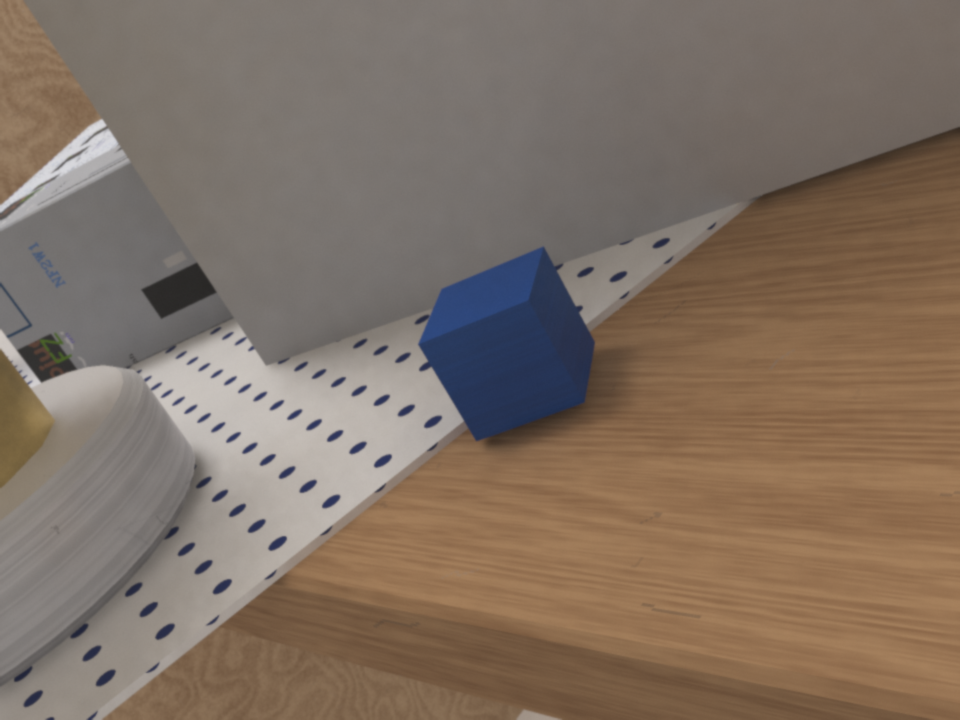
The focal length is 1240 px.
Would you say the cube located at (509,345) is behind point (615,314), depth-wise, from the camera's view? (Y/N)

N

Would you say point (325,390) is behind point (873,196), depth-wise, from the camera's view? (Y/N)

Y

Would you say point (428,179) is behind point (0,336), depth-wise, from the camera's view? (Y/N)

N

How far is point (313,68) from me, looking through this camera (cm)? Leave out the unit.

35.5

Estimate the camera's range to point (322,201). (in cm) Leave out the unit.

37.9

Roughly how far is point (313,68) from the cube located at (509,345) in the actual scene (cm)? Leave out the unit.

12.2

